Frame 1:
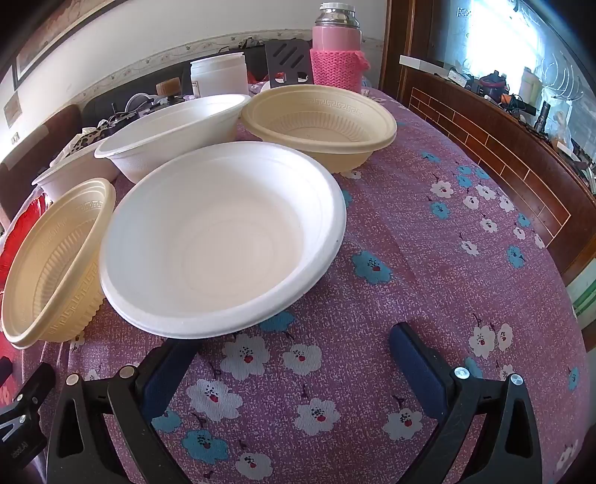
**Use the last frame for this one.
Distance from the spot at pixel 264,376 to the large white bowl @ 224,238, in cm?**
About 8.4 cm.

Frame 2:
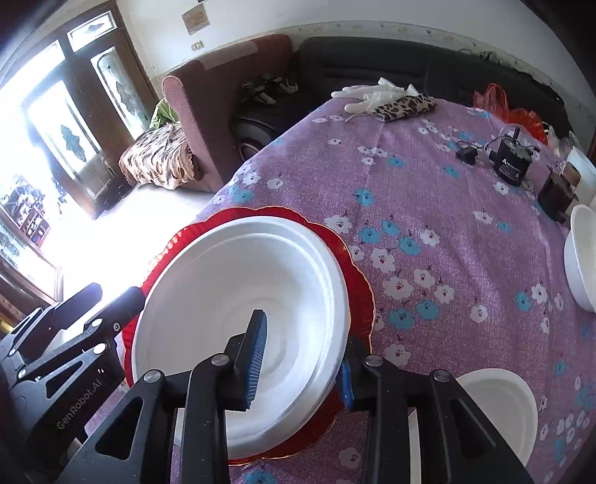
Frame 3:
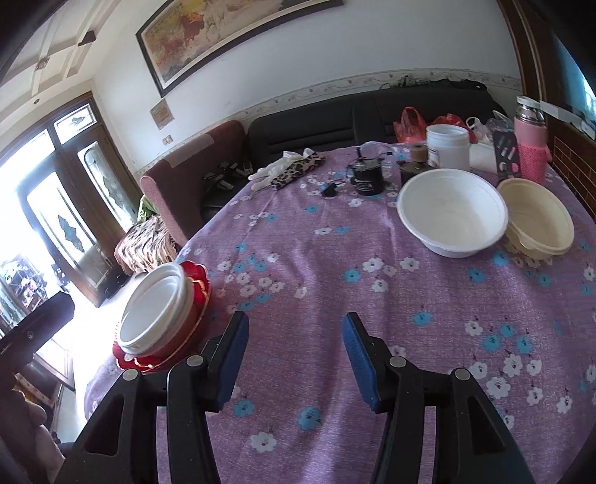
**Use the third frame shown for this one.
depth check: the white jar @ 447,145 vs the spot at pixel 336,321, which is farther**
Probably the white jar @ 447,145.

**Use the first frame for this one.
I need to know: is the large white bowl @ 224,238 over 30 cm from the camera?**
no

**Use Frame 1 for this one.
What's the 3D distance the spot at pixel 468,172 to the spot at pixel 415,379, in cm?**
I get 24.1 cm.

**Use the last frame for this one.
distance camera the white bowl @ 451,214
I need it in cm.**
Its depth is about 27.7 cm.

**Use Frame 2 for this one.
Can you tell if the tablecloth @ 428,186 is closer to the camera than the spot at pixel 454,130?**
yes

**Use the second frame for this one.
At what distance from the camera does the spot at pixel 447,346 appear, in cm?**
Roughly 14.7 cm.

